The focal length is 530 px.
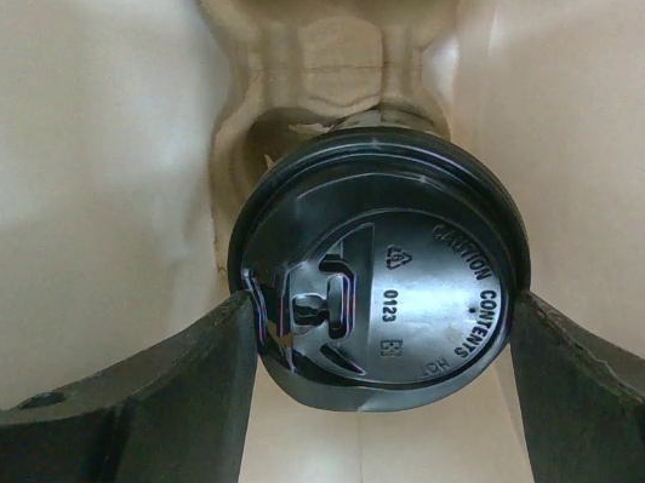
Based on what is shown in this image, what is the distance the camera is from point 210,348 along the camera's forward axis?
10.7cm

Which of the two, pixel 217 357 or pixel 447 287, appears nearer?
pixel 217 357

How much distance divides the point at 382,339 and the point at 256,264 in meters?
0.040

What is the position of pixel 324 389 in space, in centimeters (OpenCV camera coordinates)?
(0.1, 4.3, 15.2)

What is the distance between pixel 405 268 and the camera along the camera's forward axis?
0.137 metres

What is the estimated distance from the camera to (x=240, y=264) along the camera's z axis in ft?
0.477

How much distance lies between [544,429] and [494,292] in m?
0.038

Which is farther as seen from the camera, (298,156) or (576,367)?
(298,156)

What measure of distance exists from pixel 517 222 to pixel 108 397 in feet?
0.339

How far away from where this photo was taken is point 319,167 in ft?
0.441

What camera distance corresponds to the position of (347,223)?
0.441ft

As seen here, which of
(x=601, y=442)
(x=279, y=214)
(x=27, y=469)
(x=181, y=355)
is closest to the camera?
(x=27, y=469)

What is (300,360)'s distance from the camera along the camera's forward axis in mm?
148

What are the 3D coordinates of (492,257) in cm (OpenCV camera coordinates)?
(4.5, 0.4, 13.3)

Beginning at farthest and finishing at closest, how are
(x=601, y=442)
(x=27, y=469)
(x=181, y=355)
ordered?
1. (x=181, y=355)
2. (x=601, y=442)
3. (x=27, y=469)

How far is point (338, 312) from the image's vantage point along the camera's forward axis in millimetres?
142

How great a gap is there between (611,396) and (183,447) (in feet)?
0.235

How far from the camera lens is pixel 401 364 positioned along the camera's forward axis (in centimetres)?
14.7

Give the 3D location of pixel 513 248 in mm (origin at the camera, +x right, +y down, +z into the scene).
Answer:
(52, 2, 138)

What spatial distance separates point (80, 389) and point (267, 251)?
2.39 inches

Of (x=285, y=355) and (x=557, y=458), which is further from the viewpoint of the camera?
(x=285, y=355)

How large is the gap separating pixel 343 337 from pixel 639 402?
0.087 m

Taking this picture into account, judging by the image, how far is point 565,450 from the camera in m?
0.096
